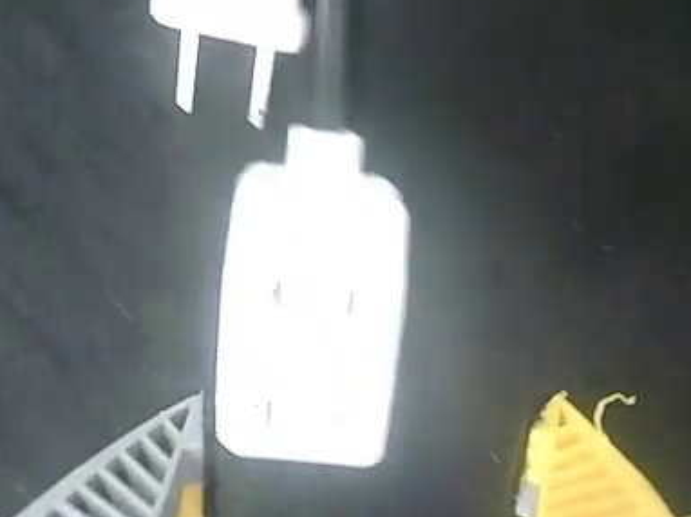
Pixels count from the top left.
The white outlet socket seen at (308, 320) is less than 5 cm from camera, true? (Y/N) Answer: N
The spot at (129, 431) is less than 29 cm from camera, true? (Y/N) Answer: Y
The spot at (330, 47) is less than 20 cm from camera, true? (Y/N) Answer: Y
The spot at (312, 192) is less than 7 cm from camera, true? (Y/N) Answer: N
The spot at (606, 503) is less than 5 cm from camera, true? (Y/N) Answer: N
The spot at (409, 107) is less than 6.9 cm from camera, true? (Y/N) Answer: N
